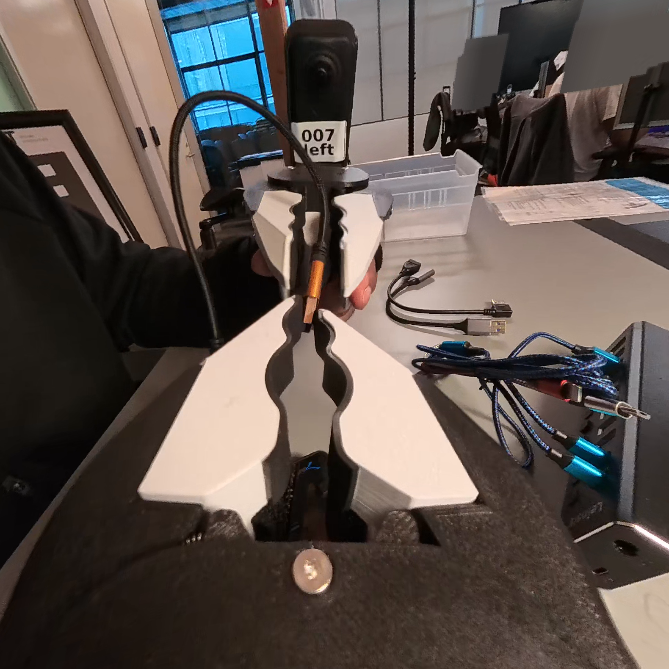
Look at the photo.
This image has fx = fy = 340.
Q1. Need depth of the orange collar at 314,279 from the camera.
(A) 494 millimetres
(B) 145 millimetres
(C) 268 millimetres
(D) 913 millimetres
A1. B

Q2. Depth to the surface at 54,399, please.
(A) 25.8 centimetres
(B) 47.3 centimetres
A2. A

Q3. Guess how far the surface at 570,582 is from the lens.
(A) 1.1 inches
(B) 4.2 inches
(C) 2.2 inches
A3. C

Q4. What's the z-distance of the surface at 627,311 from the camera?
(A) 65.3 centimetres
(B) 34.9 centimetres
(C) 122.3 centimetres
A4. B

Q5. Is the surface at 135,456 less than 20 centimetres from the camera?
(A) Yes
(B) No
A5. A

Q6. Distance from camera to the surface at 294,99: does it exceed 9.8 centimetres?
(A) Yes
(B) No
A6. A

